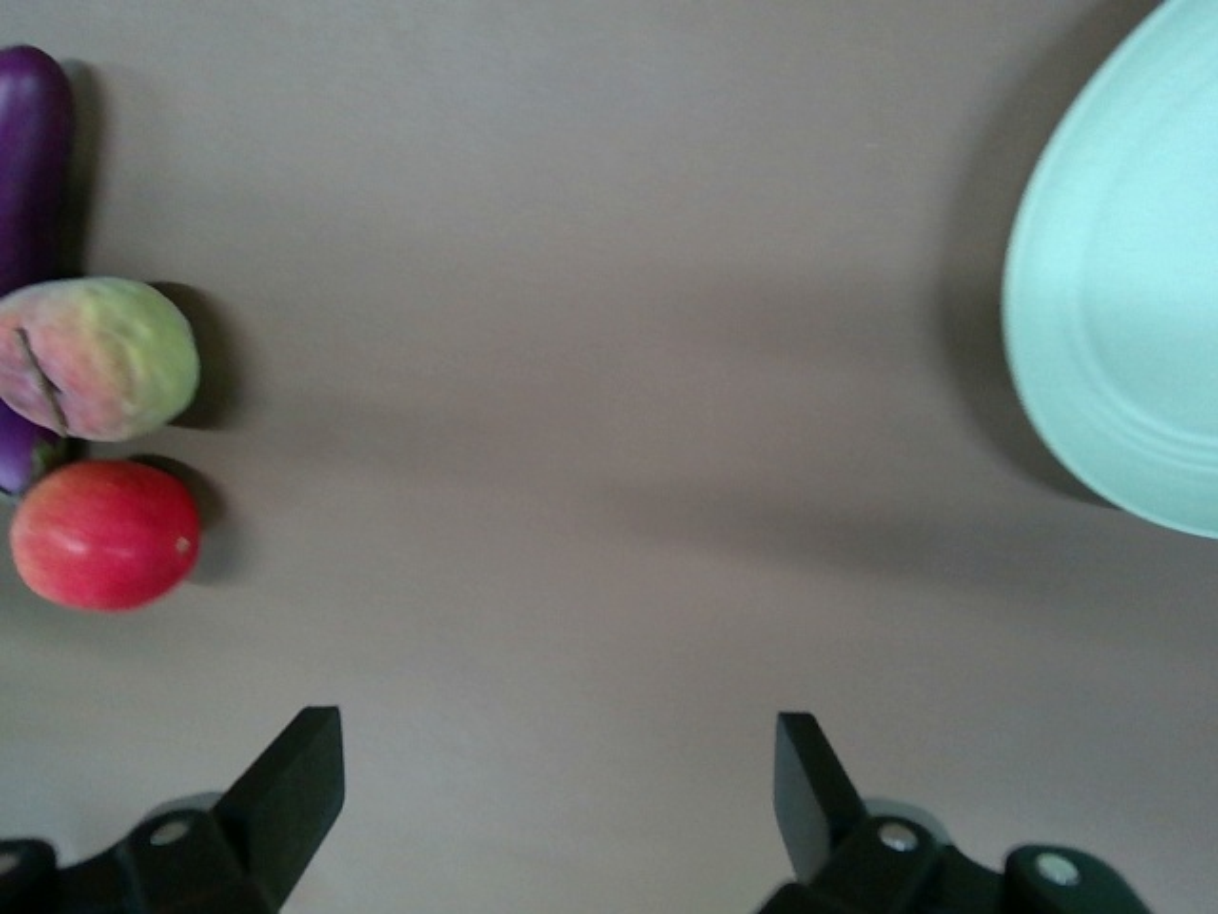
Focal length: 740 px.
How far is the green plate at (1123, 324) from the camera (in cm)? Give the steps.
True span ~ 16.6 cm
Opposite edges: (1109, 58), (1109, 501)
Apparent span = 501 - 58 = 443 px
Depth = focal length * true span / apparent span = 740 * 16.6 / 443 = 27.7 cm
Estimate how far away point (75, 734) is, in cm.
49.8
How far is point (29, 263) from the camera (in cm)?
33.7
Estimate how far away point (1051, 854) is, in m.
0.098
